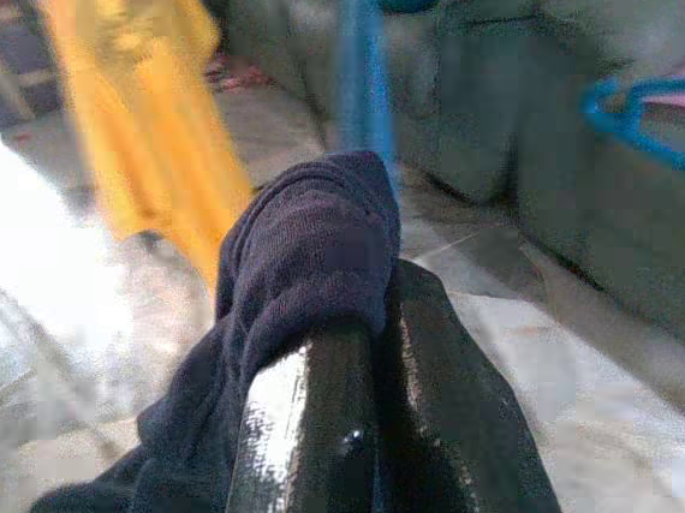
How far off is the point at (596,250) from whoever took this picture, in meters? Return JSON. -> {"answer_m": 0.882}
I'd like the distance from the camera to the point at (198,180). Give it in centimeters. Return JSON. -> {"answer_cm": 74.6}
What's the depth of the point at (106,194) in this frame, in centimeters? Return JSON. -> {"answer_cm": 57.8}
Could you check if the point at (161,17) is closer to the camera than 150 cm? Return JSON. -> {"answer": true}
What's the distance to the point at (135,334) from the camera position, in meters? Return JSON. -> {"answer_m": 1.037}
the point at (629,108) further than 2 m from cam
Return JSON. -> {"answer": false}
